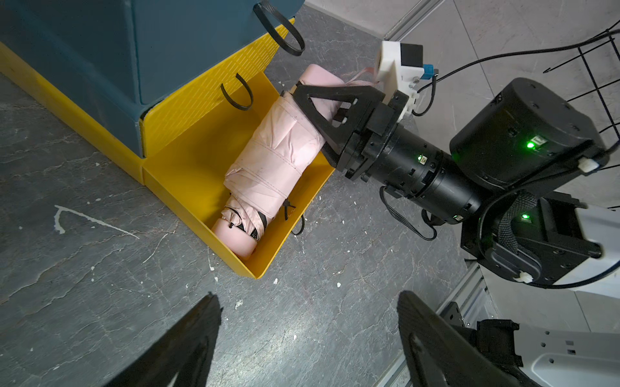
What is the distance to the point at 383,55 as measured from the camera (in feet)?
0.73

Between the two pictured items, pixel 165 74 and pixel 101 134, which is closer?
pixel 165 74

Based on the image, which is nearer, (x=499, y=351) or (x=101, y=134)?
(x=101, y=134)

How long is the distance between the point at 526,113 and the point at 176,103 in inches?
8.96

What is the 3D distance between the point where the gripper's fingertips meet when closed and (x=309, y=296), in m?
0.24

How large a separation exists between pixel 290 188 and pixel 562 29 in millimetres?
714

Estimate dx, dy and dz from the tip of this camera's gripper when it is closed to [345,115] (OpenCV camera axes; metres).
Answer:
(0.032, -0.109, 0.098)

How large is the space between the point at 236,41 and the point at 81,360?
0.901 ft

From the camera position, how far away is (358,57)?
1.908ft

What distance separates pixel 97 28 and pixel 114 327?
231mm

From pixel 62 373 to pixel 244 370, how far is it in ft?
0.51

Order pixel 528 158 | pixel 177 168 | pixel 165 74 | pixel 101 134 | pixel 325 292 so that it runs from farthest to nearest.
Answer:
pixel 325 292 > pixel 177 168 > pixel 101 134 > pixel 528 158 > pixel 165 74

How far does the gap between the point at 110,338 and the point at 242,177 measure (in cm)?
17.8

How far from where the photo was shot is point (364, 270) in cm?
39.0

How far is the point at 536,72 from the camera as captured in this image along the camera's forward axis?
52.1cm

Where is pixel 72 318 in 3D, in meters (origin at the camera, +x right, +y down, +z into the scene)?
(-0.203, 0.108, 0.185)

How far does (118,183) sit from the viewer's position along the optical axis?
0.741 ft

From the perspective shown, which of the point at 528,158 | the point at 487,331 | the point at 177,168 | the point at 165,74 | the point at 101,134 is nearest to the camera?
the point at 165,74

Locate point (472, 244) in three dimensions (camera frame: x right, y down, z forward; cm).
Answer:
(14.9, 5.2, 19.8)

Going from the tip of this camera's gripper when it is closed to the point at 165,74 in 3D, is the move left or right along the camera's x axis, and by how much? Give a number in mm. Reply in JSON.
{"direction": "left", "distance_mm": 76}

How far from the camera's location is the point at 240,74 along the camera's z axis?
0.21 metres

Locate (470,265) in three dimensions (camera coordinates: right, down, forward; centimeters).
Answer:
(47.8, 22.4, 64.1)

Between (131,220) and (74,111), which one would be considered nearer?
(74,111)

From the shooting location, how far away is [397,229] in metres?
0.47

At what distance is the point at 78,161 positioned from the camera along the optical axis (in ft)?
0.70

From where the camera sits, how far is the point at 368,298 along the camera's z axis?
0.38 m

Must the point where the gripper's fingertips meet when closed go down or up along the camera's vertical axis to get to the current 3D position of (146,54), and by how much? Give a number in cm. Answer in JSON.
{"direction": "up", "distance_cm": 10.3}
